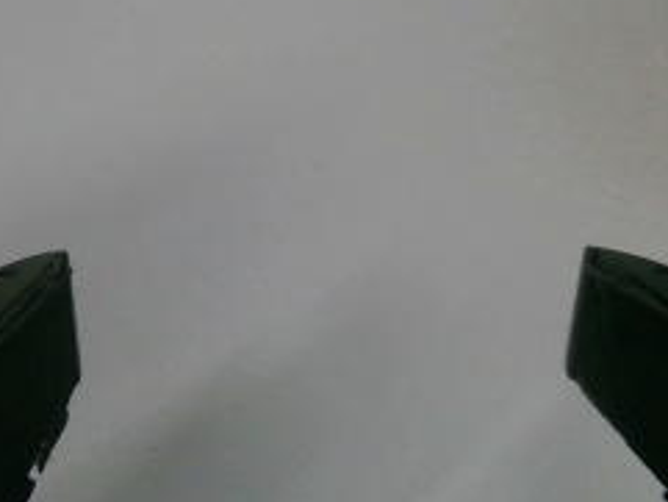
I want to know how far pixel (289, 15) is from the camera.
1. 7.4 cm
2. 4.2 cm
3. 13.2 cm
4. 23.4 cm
4
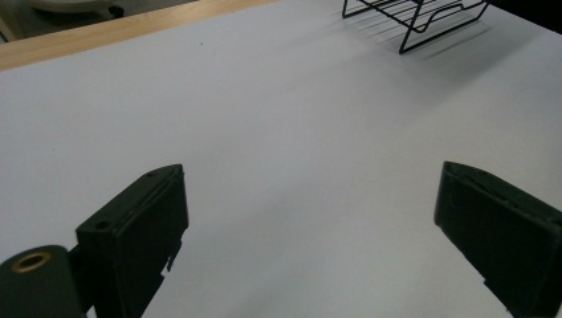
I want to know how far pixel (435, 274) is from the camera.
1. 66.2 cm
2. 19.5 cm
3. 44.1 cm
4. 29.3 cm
2
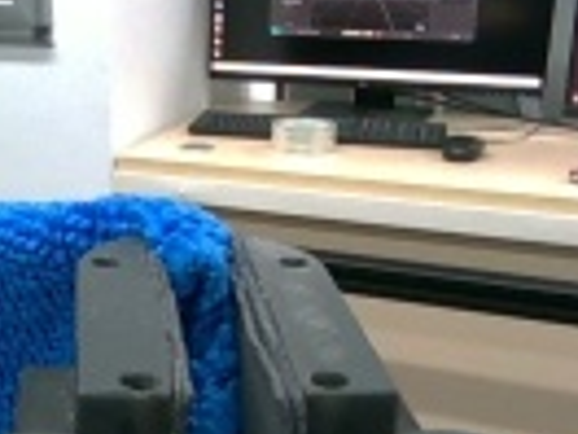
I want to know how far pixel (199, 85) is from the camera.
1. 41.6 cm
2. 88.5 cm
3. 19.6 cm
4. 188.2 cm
4
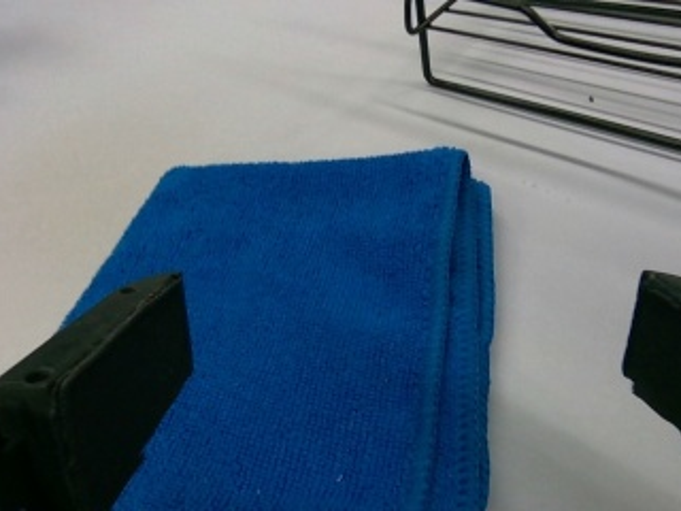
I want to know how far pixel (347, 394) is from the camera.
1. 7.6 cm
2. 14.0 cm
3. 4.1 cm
2
